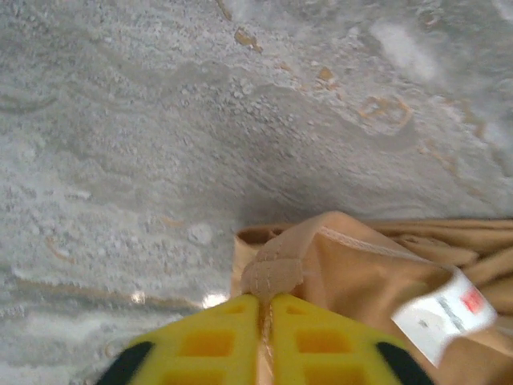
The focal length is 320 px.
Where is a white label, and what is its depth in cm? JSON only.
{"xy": [454, 310], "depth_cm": 11.6}
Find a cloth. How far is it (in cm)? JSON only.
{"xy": [335, 261], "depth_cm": 12.6}
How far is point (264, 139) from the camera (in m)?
0.131
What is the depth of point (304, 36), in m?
0.121
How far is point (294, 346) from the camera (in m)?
0.062
